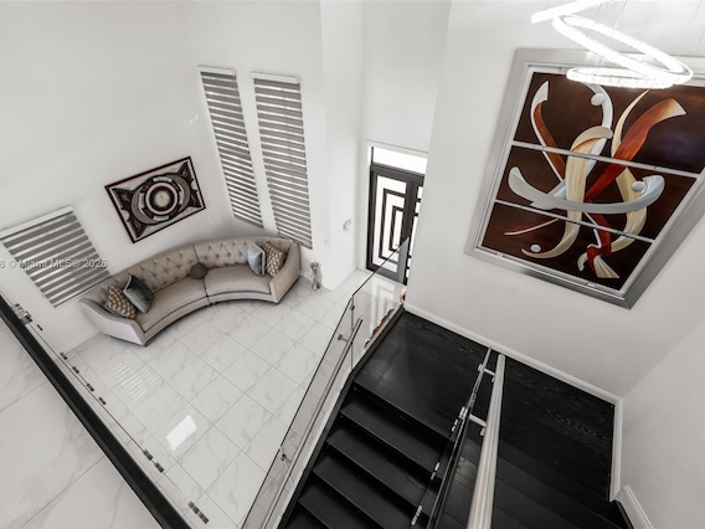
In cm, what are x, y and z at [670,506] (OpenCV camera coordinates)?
(212, 161, 238)

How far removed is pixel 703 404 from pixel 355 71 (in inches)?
212

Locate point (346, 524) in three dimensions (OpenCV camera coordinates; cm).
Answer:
(-6, 260, 349)

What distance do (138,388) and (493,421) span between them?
5220 mm

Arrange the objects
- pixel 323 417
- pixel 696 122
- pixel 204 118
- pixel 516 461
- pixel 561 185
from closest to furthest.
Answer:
pixel 696 122 → pixel 561 185 → pixel 516 461 → pixel 323 417 → pixel 204 118

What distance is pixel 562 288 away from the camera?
10.7 feet

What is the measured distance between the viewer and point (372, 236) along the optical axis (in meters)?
7.16

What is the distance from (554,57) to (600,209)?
1142 mm

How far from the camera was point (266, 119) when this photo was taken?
5665 millimetres

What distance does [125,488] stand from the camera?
2.26 meters

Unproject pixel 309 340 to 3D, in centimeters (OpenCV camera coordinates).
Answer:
(-76, 134, 613)

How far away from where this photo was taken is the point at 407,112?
210 inches

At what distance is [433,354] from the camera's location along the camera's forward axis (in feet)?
13.5

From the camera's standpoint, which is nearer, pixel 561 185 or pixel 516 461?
pixel 561 185

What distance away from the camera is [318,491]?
3.74 m

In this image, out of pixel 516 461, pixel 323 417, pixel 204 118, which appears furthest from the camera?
pixel 204 118

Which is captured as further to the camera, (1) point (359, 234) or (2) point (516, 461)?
(1) point (359, 234)

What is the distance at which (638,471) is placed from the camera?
284 cm

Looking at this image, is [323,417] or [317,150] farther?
[317,150]

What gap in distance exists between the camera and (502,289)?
11.8 ft

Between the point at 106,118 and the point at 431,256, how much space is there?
5.23m

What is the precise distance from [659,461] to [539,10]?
129 inches

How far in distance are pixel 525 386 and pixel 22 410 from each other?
4483 mm
